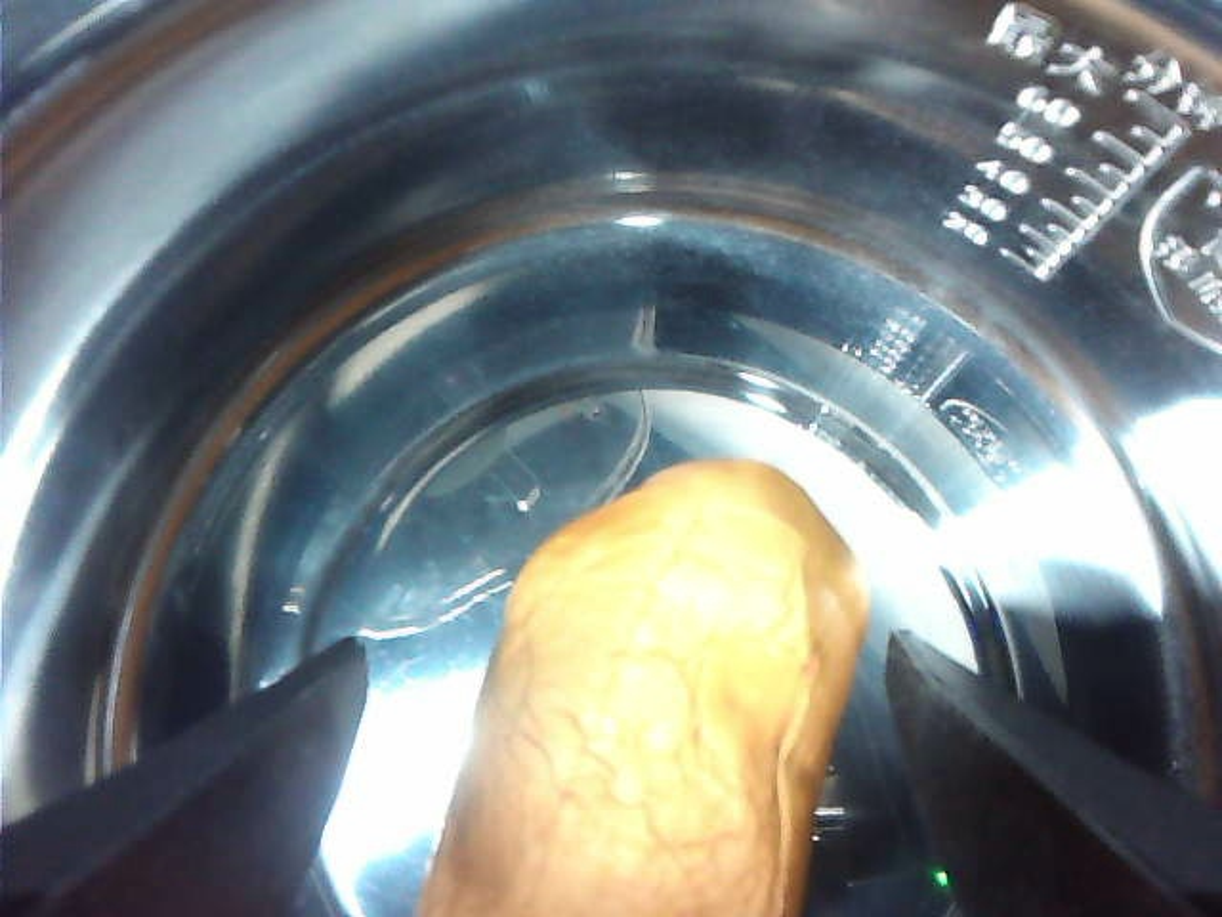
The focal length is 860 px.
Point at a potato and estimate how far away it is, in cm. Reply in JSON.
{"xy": [669, 679], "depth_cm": 10.0}
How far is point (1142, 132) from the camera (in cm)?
9.7
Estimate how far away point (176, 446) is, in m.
0.15
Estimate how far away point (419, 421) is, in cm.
17.6
